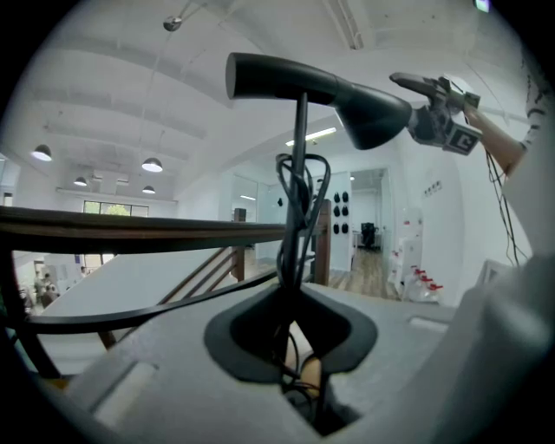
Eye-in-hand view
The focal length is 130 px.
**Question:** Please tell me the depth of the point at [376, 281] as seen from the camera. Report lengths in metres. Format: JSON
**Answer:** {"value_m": 2.116}

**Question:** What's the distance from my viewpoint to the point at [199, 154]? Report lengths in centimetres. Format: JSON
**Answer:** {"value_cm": 331.3}

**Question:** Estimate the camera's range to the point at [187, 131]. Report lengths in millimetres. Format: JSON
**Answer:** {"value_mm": 2750}

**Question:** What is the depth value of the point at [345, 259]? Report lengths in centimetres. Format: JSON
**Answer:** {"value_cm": 286.6}

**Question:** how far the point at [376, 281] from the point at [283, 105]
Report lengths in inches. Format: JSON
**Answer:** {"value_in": 137.0}

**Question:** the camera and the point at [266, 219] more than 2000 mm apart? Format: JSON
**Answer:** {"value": true}

